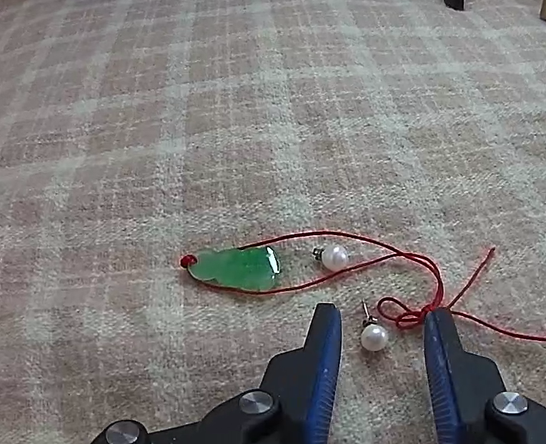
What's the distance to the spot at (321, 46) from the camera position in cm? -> 22.4
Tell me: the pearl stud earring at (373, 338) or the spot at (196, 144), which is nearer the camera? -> pearl stud earring at (373, 338)
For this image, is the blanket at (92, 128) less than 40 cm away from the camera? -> yes
